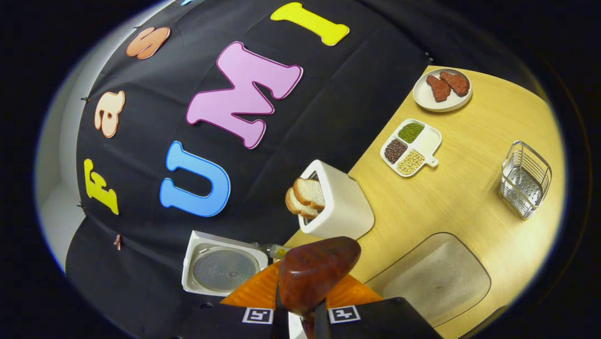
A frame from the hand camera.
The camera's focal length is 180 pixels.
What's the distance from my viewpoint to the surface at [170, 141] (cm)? The depth is 54.1 cm.
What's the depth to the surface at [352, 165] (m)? I'd estimate 0.707 m.
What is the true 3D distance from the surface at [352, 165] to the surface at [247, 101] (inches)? They're about 19.2 in apart.
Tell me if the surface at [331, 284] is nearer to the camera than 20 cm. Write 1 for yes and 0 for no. 1
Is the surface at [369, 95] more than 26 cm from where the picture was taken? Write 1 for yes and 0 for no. 1
